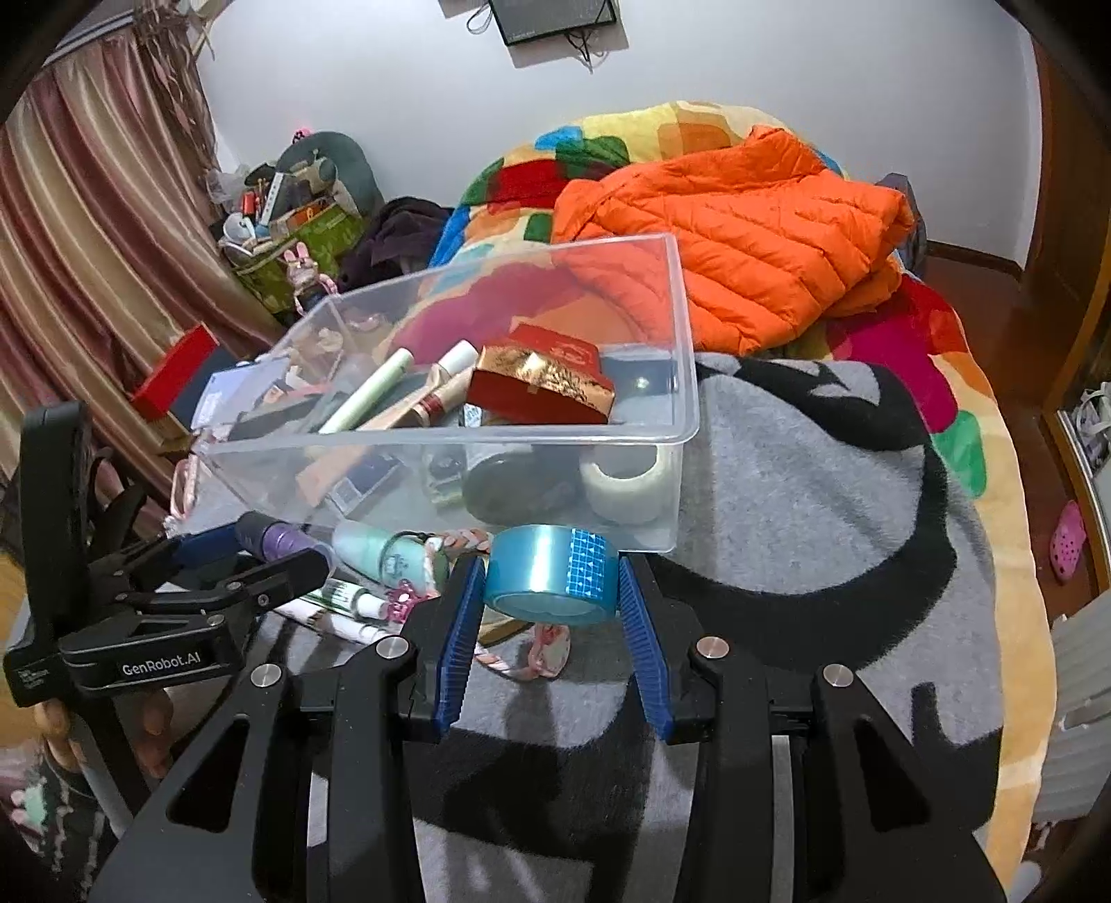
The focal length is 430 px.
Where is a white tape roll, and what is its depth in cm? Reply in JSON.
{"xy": [626, 484], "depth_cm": 13.5}
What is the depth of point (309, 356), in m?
0.270
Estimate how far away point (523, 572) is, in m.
0.108
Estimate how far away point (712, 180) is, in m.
0.438
